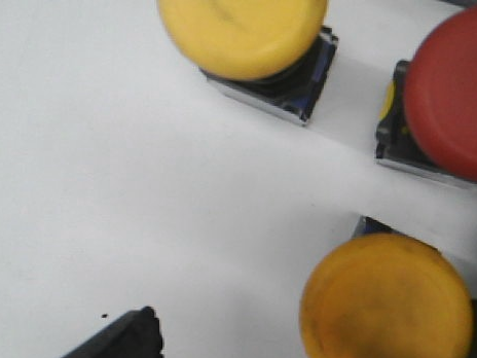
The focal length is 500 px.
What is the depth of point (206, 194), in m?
0.19
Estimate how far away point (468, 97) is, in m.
0.11
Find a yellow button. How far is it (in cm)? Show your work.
Location: (242, 40)
Edges: (173, 40), (315, 40)
Span in the image = 315 - 173 = 142 px
Real span: about 3.1 cm
Distance = focal length * real span / span in the image = 500 * 3.1 / 142 = 10.9 cm
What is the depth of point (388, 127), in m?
0.14
